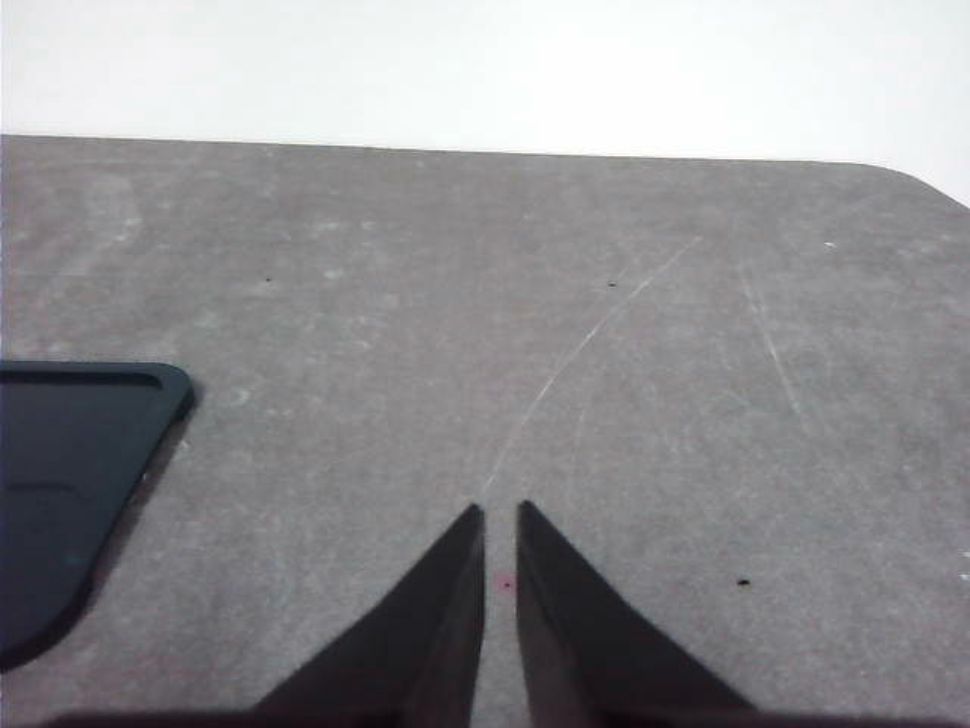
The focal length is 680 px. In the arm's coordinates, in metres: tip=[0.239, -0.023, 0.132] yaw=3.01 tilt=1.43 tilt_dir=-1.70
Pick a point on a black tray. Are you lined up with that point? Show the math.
Black tray: at (68, 486)
Where the gripper would land if lowered vertically: below the picture
Gap right in the picture ≈ -0.173 m
Gap up in the picture ≈ 0.122 m
Picture right, in the arm's axes = (cos(yaw), sin(yaw)) = (cos(3.01), sin(3.01)) = (-0.991, 0.131)
Picture up, in the arm's axes = (-sin(yaw), cos(yaw)) = (-0.131, -0.991)
Move = gap right × picture right + gap up × picture up = -0.173 × (-0.991, 0.131) + 0.122 × (-0.131, -0.991) = (0.155, -0.144) m
Target = tip + move = (0.239, -0.023) + (0.155, -0.144) = (0.394, -0.167) m
Length of the move = √(0.155² + (-0.144)²) = 0.212 m
Lined up (within 0.02 m)? 0.212 ≥ 0.02, so no
